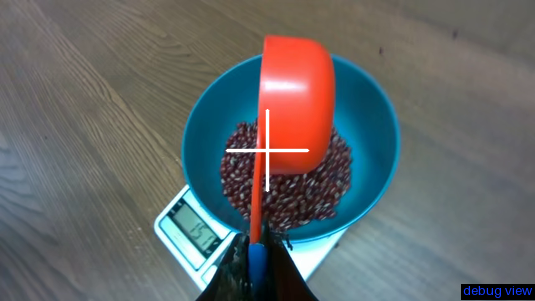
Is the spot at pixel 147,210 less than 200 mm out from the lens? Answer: No
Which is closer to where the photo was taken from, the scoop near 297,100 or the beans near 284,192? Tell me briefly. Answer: That's the scoop.
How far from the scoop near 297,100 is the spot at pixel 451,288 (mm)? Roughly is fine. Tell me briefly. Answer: Straight line: 246 mm.
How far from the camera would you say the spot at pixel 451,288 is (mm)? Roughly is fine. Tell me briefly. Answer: 234 mm from the camera.
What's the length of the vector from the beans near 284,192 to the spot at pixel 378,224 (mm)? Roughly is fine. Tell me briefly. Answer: Roughly 106 mm.
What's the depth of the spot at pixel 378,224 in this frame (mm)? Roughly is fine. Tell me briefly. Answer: Roughly 267 mm from the viewpoint.
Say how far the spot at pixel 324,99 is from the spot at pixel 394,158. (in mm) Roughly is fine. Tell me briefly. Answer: The distance is about 111 mm.
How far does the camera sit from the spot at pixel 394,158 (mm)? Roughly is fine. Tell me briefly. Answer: It's roughly 187 mm from the lens.
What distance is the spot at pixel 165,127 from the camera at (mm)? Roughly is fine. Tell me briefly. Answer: 360 mm or so.
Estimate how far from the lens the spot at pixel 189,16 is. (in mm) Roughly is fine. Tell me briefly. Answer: Estimated at 457 mm.
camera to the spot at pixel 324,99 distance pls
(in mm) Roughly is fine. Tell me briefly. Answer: 101 mm from the camera.
